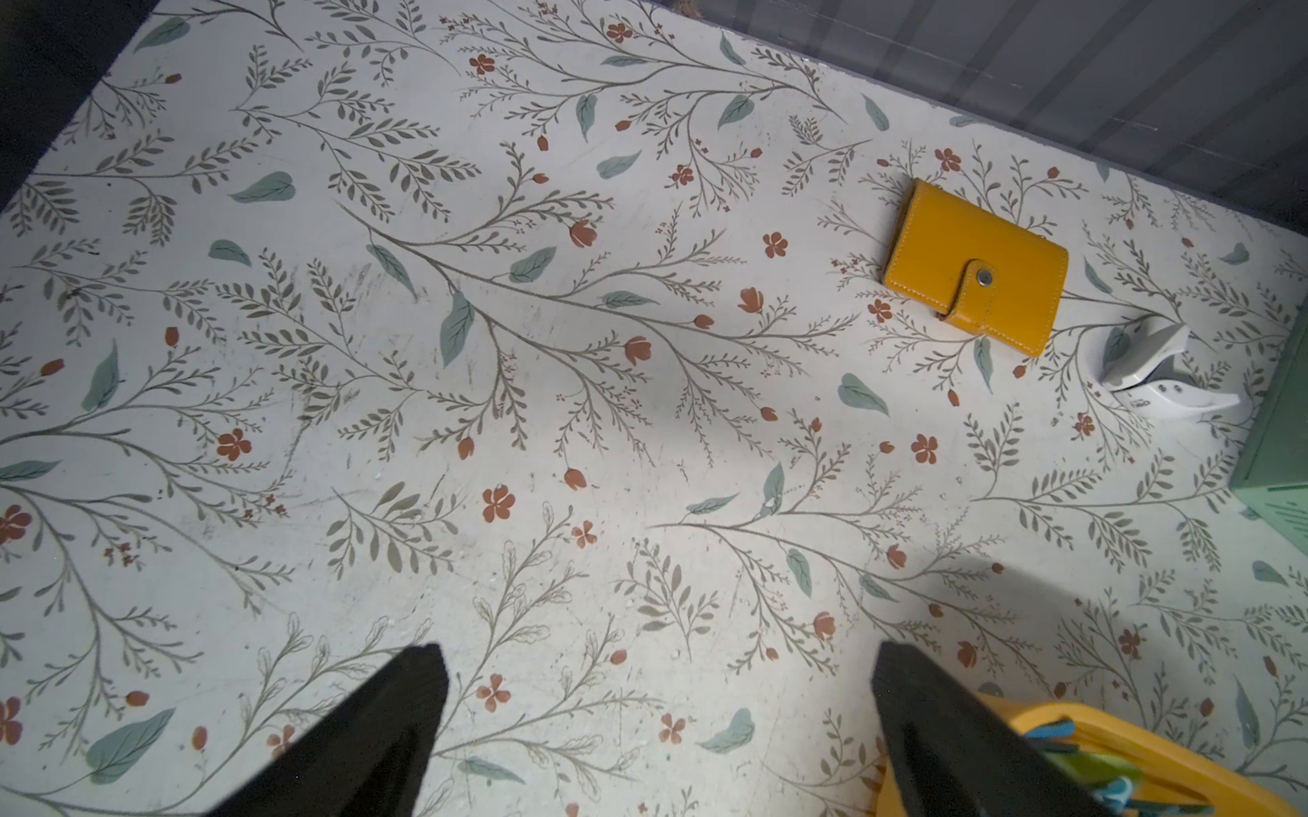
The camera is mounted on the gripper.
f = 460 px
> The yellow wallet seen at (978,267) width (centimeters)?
about 10.4 cm
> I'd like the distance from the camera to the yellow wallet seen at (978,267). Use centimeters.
about 27.2 cm
